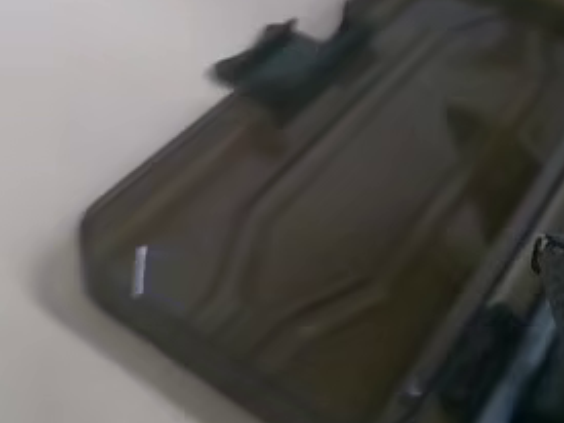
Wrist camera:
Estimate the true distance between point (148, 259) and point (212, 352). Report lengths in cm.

2.9 centimetres.

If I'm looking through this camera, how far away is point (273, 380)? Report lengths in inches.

6.4 inches.

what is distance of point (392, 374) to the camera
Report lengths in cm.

17.2 centimetres.

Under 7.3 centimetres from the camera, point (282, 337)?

No.

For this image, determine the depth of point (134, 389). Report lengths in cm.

16.8 centimetres.

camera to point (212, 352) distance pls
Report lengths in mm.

167 millimetres.

